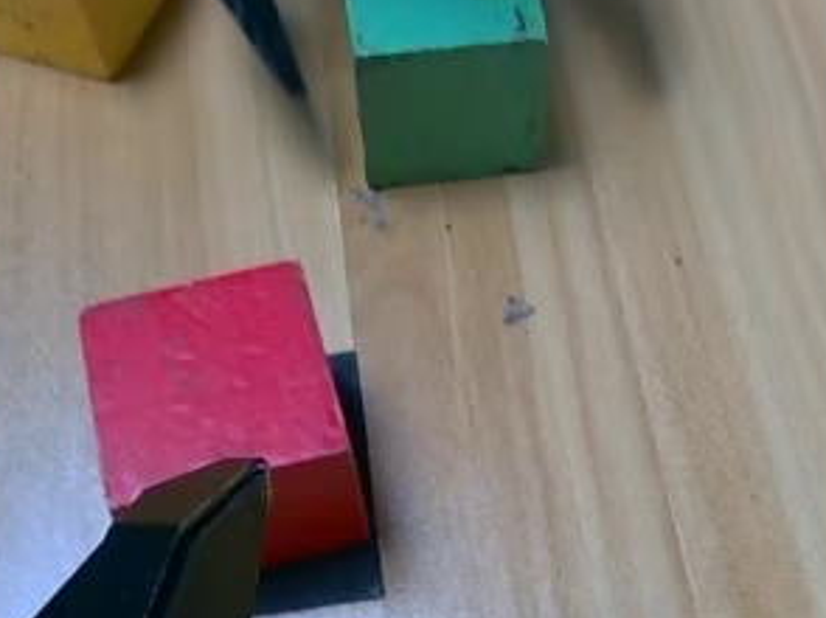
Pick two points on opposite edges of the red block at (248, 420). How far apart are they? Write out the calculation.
Real size: about 4.0 cm
Edges: (99, 455), (339, 399)
Size in the image = sqrt((339 - 99)^2 + (455 - 399)^2) = 246 px
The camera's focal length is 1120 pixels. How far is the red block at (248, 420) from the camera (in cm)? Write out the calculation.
Distance from the camera = focal length * real size / size in the image = 1120 * 4.0 / 246 = 18.2 cm
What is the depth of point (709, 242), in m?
0.254
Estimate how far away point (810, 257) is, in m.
0.252
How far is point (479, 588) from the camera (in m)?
0.214
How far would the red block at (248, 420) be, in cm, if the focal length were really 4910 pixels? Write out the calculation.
Distance from the camera = focal length * real size / size in the image = 4910 * 4.0 / 246 = 79.8 cm
